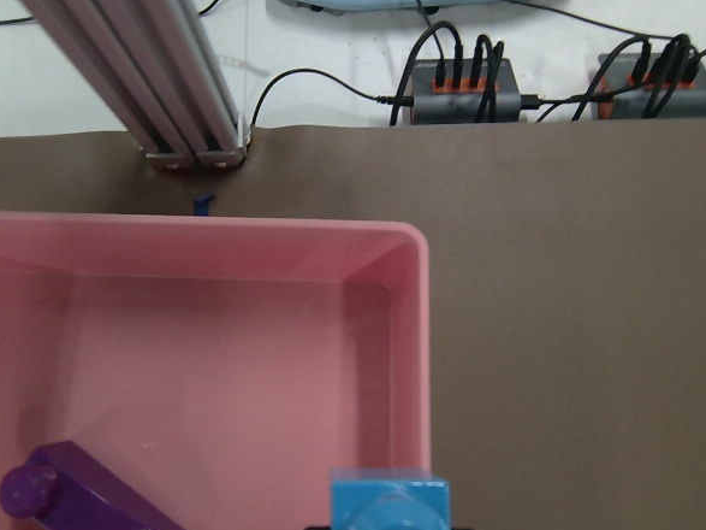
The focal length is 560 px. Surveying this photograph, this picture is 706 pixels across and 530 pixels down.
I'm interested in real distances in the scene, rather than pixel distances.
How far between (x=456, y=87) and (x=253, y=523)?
1.255ft

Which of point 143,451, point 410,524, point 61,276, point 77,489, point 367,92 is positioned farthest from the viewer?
point 367,92

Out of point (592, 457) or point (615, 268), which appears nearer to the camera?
point (592, 457)

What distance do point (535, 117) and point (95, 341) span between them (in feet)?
1.334

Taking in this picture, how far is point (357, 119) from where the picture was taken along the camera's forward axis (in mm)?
518

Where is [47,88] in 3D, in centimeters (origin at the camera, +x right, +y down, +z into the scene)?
(-29.8, -17.2, 53.4)

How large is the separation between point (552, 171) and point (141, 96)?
0.275 metres

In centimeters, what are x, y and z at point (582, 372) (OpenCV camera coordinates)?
(14.8, 7.0, 36.3)

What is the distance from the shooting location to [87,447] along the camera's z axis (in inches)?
13.70

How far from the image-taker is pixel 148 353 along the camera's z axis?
362 millimetres

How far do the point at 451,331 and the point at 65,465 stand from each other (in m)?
0.243

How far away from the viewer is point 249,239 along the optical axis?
0.973ft

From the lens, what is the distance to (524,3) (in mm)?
504

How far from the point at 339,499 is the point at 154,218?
0.596 feet

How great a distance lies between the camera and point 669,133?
40.4 centimetres

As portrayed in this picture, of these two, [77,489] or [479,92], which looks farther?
[479,92]

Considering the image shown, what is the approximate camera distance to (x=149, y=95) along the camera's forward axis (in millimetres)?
301

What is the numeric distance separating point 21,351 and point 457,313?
288mm

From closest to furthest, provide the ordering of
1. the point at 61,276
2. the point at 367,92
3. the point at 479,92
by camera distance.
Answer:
the point at 61,276 → the point at 479,92 → the point at 367,92

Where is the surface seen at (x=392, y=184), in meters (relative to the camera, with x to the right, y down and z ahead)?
(0.028, -0.057, 0.392)

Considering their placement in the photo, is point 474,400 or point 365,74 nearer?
point 474,400

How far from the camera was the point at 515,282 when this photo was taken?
0.377 metres

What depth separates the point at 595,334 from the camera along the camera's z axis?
0.369m
